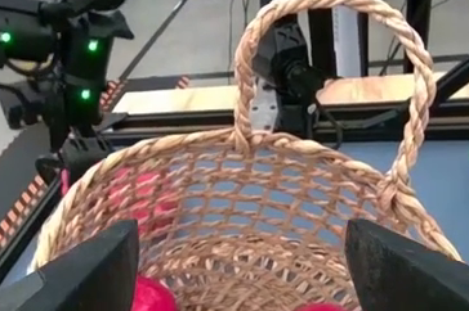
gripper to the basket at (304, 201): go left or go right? right
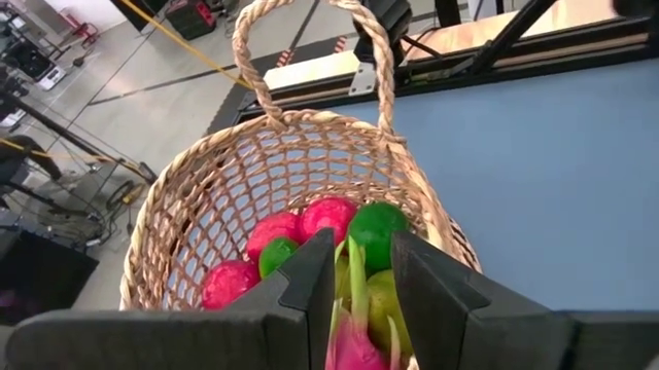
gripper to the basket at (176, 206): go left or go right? left
